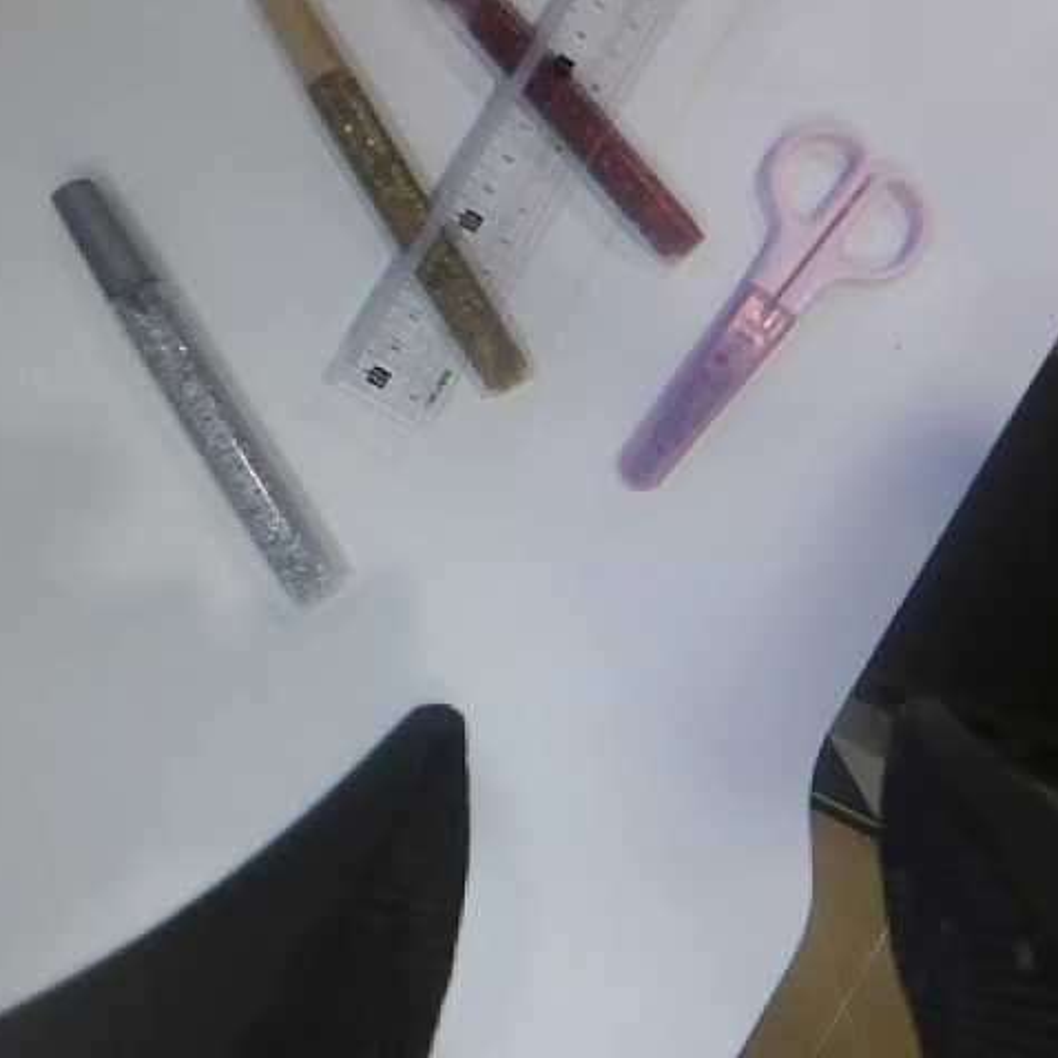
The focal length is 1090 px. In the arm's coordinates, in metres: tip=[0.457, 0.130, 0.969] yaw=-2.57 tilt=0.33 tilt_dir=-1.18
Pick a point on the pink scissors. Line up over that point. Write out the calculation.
Pink scissors: pixel (806, 260)
Going straight down, the gripper lands at: (626, 565)
Error right in the picture ≈ 0.053 m
Error up in the picture ≈ 0.091 m
Picture right, in the arm's axes = (cos(yaw), sin(yaw)) = (cos(-2.57), sin(-2.57)) = (-0.841, -0.541)
Picture up, in the arm's axes = (-sin(yaw), cos(yaw)) = (0.541, -0.841)
Move = error right × picture right + error up × picture up = 0.053 × (-0.841, -0.541) + 0.091 × (0.541, -0.841) = (0.005, -0.105) m
New position = tip + move = (0.457, 0.130) + (0.005, -0.105) = (0.462, 0.025) m
Distance to move = √(0.005² + (-0.105)²) = 0.105 m
Lined up before the move (within 0.02 m)? 0.105 ≥ 0.02, so no
